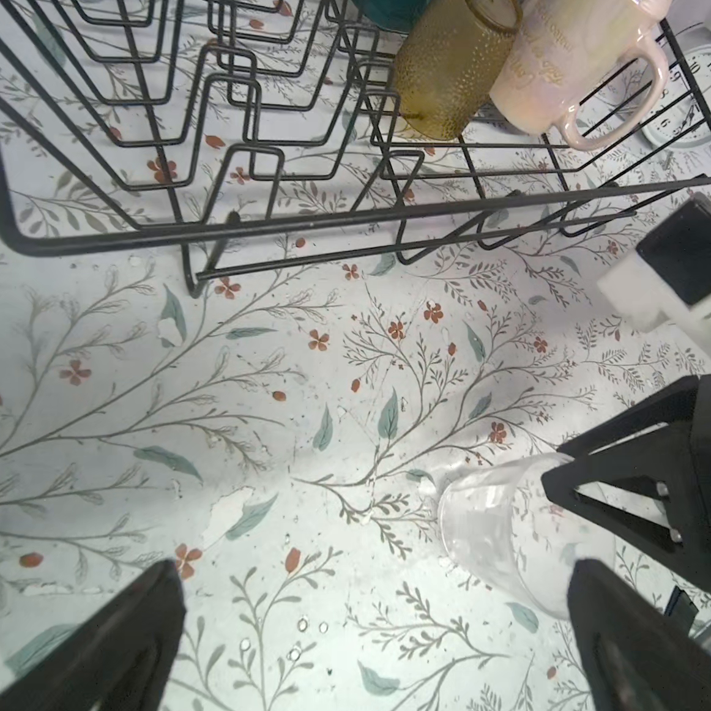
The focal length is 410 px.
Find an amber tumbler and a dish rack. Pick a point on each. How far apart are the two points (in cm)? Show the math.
Amber tumbler: pixel (454, 52), depth: about 26.8 cm
Dish rack: pixel (189, 116), depth: about 25.7 cm
Gap in the image plane: about 17.3 cm
Depth gap = 26.8 - 25.7 = 1.1 cm
Distance = sqrt(gap in the image plane^2 + depth gap^2) = sqrt(17.3^2 + 1.1^2) = 17.3 cm
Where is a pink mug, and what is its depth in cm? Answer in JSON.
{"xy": [585, 24], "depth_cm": 28.5}
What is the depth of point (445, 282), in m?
0.306
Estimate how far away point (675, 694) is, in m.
0.062
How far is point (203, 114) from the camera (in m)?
0.261
